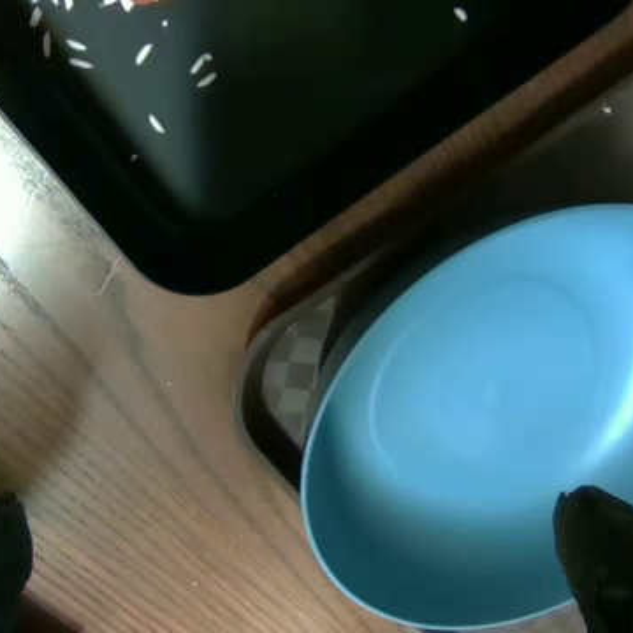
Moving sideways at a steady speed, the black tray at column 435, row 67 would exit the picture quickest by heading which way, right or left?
right
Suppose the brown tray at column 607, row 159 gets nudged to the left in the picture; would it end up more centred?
yes
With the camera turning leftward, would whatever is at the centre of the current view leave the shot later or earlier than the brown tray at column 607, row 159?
later
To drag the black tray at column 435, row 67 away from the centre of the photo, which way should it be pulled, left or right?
right
